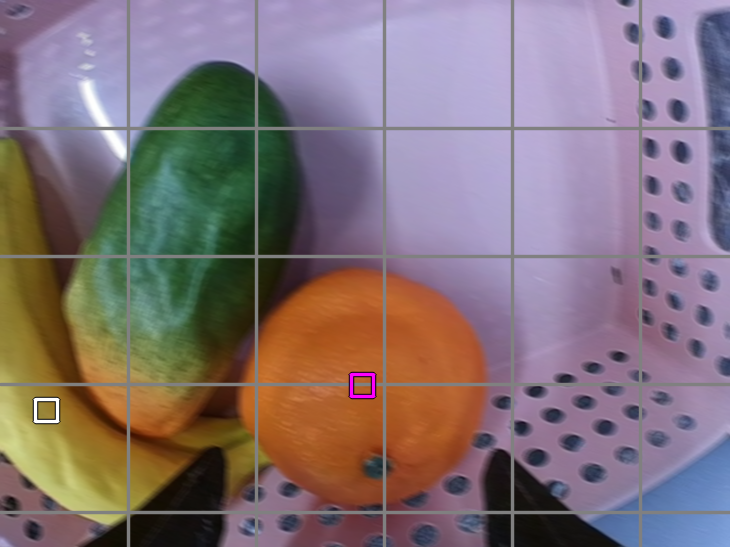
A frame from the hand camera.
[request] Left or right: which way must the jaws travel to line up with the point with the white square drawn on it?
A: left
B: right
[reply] A
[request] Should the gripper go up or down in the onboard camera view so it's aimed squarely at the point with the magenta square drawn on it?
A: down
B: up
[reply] B
